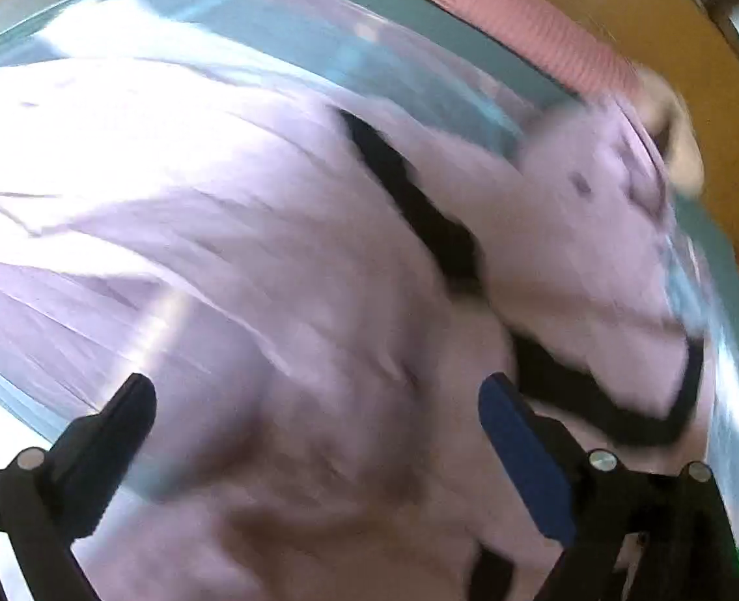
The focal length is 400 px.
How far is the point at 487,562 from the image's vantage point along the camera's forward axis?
0.611 feet

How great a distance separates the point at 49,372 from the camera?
6.24 inches

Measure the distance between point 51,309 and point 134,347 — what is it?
0.056 m

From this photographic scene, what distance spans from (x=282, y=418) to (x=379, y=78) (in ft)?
1.280

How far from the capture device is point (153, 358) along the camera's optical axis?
0.190 m

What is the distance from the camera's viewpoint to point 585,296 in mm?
339

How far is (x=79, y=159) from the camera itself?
7.66 inches

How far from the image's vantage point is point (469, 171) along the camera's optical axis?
341mm

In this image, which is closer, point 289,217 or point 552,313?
point 289,217

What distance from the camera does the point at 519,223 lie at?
0.336m

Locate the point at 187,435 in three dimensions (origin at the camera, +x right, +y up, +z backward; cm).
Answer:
(-9.0, -7.1, -18.1)

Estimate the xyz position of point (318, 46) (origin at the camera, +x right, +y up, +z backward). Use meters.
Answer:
(-0.052, 0.298, -0.402)

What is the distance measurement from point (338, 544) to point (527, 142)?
45.6 centimetres

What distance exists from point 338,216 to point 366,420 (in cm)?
11.6

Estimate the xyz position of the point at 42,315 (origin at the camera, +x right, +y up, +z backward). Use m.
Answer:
(-0.179, -0.013, -0.167)

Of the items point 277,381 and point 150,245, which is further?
point 277,381

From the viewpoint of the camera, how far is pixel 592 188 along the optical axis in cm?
36.2

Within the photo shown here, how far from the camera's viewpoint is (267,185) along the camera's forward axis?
0.747 ft

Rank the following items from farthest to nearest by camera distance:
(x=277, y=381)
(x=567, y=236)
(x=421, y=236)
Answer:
1. (x=567, y=236)
2. (x=421, y=236)
3. (x=277, y=381)

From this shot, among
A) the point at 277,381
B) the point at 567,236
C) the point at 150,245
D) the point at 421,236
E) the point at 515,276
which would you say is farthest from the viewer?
the point at 567,236

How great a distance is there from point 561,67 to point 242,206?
83.8cm

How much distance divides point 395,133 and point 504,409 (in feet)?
0.884

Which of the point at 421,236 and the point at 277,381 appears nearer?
the point at 277,381
